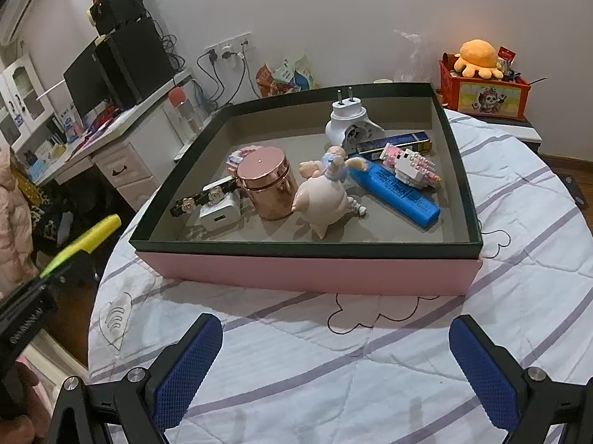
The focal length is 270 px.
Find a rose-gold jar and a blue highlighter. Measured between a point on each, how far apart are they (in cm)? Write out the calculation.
Rose-gold jar: pixel (264, 173), depth ~ 21.2 cm
Blue highlighter: pixel (404, 198), depth ~ 22.2 cm
Gap in the image plane ~ 11.7 cm
Depth gap = 22.2 - 21.2 = 1.0 cm
Straight-line distance = sqrt(gap in the image plane**2 + depth gap**2) = sqrt(11.7**2 + 1.0**2) = 11.7 cm
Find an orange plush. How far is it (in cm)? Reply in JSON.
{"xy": [477, 54], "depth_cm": 69.1}
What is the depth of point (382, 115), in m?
0.305
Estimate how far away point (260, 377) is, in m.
0.169
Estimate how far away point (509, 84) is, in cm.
70.4
